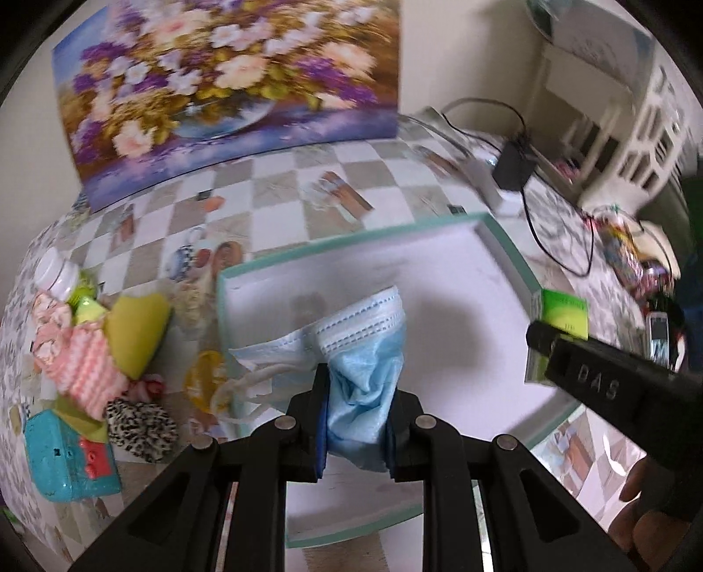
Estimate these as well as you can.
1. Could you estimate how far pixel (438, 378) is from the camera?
0.211 m
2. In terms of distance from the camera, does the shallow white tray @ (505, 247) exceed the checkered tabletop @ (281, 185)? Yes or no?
no
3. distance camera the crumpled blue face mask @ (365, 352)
0.107 m
